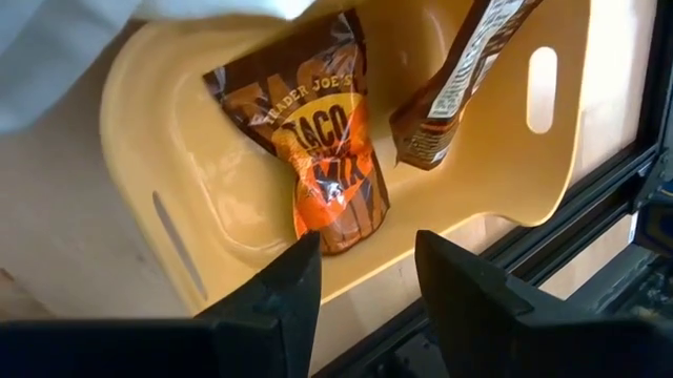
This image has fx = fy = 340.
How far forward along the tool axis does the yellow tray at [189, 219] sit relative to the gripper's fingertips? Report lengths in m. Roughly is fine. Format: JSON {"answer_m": 0.06}
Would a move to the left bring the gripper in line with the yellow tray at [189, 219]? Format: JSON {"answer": true}
